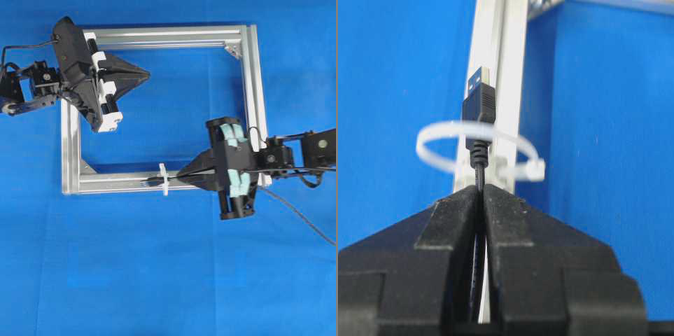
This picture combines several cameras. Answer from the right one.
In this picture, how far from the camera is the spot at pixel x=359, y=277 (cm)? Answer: Somewhere near 7.9 cm.
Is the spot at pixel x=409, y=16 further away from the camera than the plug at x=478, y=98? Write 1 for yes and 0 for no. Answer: 1
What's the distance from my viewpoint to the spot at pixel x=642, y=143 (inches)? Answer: The camera is 10.7 in from the spot at pixel x=642, y=143.
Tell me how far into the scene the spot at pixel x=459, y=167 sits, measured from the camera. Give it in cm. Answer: 21.1 cm.
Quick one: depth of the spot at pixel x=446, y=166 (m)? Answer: Roughly 0.205 m from the viewpoint.
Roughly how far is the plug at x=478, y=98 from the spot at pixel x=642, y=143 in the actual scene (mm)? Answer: Roughly 146 mm in a straight line.
